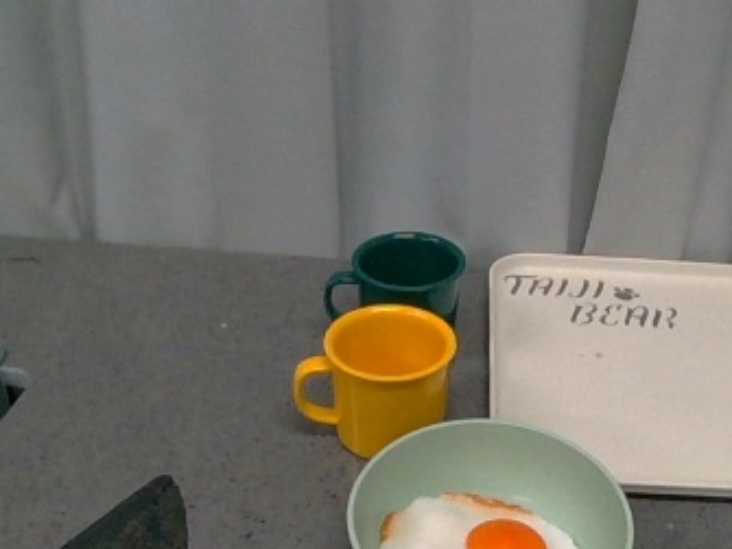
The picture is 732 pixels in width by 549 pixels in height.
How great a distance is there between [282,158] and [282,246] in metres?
0.08

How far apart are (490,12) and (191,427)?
34.7cm

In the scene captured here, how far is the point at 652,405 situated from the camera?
1.825ft

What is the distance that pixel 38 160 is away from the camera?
0.74 meters

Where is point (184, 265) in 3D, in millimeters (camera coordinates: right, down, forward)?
(-147, -6, 739)

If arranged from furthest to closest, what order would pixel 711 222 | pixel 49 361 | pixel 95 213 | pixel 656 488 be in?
1. pixel 95 213
2. pixel 711 222
3. pixel 49 361
4. pixel 656 488

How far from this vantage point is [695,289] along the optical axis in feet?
2.26

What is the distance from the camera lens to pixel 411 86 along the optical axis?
2.181 ft

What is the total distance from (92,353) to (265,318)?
122 mm

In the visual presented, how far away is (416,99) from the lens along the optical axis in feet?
2.19

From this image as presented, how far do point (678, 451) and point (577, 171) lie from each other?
0.26 meters

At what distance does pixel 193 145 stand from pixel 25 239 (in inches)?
7.35

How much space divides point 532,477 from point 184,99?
1.331 feet

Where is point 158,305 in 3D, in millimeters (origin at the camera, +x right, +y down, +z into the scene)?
(-155, 24, 682)

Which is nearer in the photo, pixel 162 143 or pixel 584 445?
pixel 584 445

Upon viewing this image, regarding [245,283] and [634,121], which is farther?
[245,283]

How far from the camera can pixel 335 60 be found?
665 millimetres

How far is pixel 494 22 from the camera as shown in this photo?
62.3 centimetres

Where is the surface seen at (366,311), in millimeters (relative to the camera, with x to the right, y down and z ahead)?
(1, 23, 532)

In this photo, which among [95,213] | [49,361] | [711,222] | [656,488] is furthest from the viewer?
[95,213]

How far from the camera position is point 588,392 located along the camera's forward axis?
0.57 m

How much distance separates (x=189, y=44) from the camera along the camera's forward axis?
669 millimetres

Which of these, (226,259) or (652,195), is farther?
(226,259)
